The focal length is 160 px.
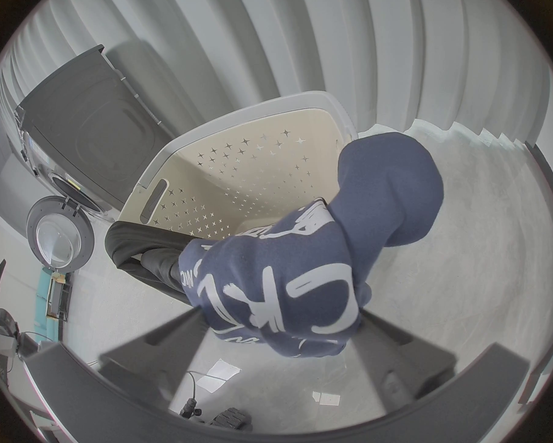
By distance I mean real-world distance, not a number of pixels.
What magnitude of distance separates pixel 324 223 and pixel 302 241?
1.4 cm

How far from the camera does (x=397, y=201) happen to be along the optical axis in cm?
6.7

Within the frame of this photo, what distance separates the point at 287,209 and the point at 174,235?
309 millimetres

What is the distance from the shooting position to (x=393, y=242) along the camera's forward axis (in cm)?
7.8

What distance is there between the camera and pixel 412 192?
64 mm

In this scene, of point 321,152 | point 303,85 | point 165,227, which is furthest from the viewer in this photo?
point 303,85

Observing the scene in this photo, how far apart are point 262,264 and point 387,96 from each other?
0.75 meters

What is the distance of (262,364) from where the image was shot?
345 millimetres

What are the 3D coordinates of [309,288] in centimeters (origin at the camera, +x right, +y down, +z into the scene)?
(1.4, 2.8, 6.3)

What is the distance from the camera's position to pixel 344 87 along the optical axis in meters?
0.45

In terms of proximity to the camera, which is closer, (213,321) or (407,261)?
(213,321)

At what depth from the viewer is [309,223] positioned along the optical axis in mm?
81

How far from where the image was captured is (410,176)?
0.06 m

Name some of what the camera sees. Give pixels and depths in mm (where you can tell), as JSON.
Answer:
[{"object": "cable", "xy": [216, 376]}, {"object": "navy garment", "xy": [303, 279], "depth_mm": 65}]

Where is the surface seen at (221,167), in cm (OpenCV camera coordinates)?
(-13.6, -13.2, 36.5)

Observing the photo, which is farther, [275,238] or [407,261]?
[407,261]

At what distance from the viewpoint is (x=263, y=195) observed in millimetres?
437

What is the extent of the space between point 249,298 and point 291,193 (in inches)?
14.26
